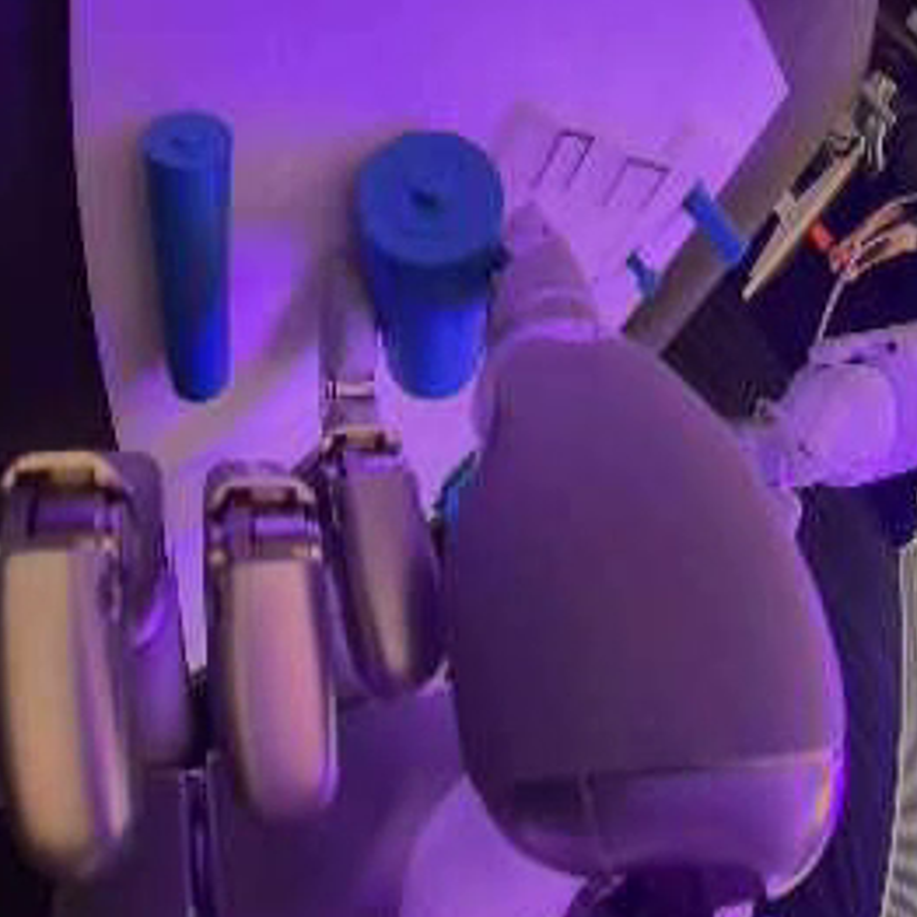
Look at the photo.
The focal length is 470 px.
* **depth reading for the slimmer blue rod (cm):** 7
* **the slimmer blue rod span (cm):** 5
